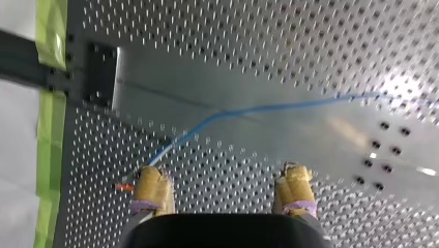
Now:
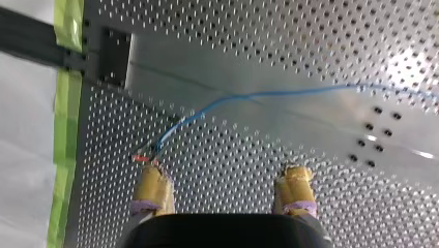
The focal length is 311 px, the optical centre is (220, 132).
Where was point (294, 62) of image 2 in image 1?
[293, 74]
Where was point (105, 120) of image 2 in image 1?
[91, 145]
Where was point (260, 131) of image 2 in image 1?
[258, 153]
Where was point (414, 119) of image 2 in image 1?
[424, 134]
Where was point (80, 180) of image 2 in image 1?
[65, 214]
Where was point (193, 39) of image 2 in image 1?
[183, 52]
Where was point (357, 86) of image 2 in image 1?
[362, 98]
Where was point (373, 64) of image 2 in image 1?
[378, 74]
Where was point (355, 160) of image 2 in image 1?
[362, 183]
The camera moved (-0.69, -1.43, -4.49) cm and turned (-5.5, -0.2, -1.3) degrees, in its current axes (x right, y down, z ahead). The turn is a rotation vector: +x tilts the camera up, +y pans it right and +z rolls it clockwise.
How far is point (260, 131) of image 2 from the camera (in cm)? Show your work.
Match in image 1: (258, 153)
Lens distortion: small
Without the rotation = (258, 153) rotated by (5.5, 0.2, 1.3) degrees = (259, 124)
Parallax in y = 124 − 131 = -7 px, too small to triangulate
Estimated depth ≈ 54.3 cm
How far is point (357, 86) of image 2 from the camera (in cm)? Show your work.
Match in image 1: (362, 98)
Lens distortion: small
Without the rotation = (362, 98) rotated by (5.5, 0.2, 1.3) degrees = (367, 71)
Parallax in y = 71 − 86 = -15 px
Pixels from centre = 71 − 132 = -61 px
Depth = (focal length × move down − pixels from centre × move ahead) ÷ parallax = (311 × (-1.43) − (-61) × (-4.49)) ÷ (-15) = (-444.73 − 273.89) ÷ (-15) = -718.62 ÷ (-15) = 47.9 cm
